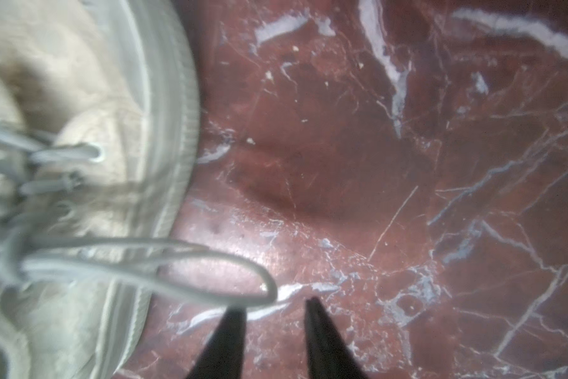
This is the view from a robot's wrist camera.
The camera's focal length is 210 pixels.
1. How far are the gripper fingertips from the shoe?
4.4 inches
